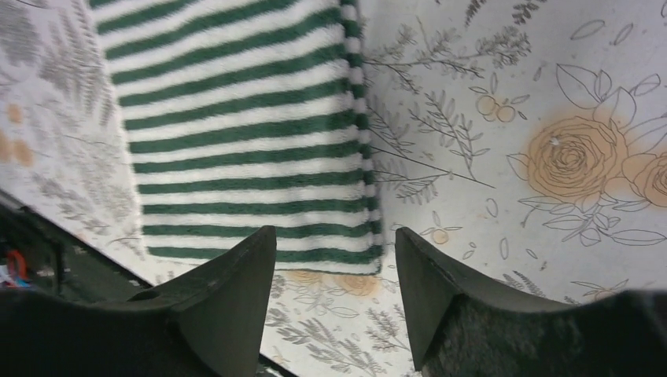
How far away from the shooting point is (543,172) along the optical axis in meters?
0.170

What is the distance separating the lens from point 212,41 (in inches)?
7.80

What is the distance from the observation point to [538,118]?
0.540ft

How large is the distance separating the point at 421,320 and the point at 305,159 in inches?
4.64

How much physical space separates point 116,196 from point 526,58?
32.8 cm

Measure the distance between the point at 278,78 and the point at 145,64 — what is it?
10.0cm

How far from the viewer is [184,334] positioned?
0.203ft

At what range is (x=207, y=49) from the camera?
0.660 feet

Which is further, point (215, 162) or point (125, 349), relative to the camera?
point (215, 162)

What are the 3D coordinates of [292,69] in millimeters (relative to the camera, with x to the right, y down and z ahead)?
(-24, -67, 184)

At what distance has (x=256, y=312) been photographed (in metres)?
0.114

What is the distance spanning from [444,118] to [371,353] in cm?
16.9

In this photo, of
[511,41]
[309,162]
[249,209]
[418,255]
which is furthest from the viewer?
[249,209]

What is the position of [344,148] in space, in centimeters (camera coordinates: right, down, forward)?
(0.4, -2.4, 18.2)

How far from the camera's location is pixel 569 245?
17.5 cm

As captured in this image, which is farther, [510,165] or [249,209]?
[249,209]

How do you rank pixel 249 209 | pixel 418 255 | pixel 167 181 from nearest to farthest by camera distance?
pixel 418 255 → pixel 249 209 → pixel 167 181

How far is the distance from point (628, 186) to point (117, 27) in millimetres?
306

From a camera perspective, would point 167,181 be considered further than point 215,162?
Yes

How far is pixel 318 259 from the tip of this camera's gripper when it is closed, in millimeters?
69

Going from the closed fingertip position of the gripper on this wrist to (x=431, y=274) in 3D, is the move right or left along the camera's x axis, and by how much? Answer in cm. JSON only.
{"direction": "right", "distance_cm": 2.6}

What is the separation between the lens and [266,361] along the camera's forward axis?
0.289m

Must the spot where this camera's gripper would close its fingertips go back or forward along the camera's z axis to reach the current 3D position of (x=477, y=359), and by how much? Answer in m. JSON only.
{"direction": "back", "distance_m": 0.087}

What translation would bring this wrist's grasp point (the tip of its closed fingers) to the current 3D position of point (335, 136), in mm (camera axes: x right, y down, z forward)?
(0, -47, 33)

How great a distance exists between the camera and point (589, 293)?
6.99 inches

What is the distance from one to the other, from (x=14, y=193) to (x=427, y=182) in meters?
0.438

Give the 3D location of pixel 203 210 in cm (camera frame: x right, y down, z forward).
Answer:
(-9.3, 1.2, 23.8)
